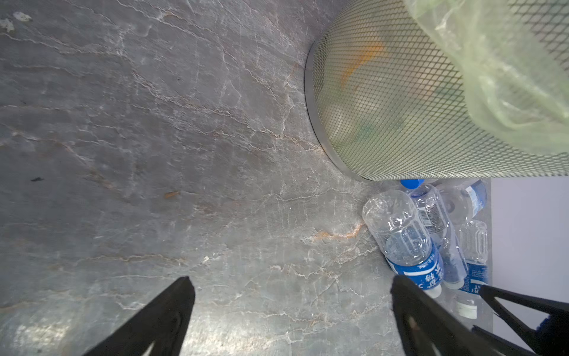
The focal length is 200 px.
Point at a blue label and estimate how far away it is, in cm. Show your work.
Pixel: (477, 278)
Endpoints: (471, 293), (479, 265)
Apparent size = sqrt((479 - 471)^2 + (293 - 265)^2) = 29 px
Real size: about 4.9 cm
Depth = focal length * real size / apparent size = 200 * 4.9 / 29 = 33.8 cm
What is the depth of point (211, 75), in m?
0.187
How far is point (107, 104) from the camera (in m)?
0.144
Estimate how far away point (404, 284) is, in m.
0.085
